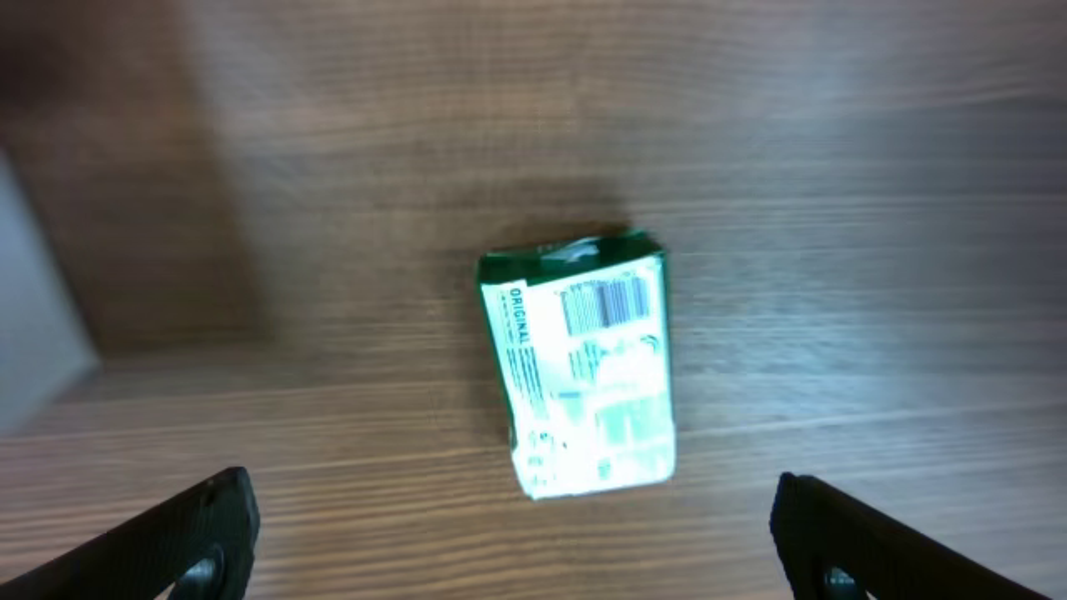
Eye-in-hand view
- the box at x=572, y=294 - width: 51 millimeters.
- the box at x=572, y=294 depth estimate: 152 millimeters.
